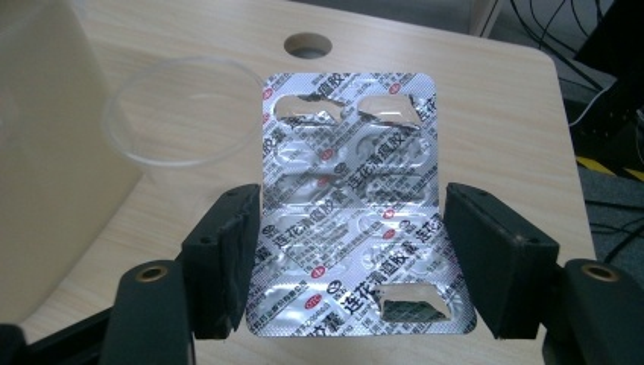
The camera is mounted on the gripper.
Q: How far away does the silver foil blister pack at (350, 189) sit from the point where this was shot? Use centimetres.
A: roughly 8.7cm
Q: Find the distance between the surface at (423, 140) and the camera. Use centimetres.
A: roughly 8.8cm
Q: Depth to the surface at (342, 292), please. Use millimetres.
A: roughly 76mm
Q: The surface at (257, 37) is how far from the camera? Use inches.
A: roughly 13.6in
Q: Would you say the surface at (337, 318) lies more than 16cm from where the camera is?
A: no
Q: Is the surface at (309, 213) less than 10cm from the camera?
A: yes
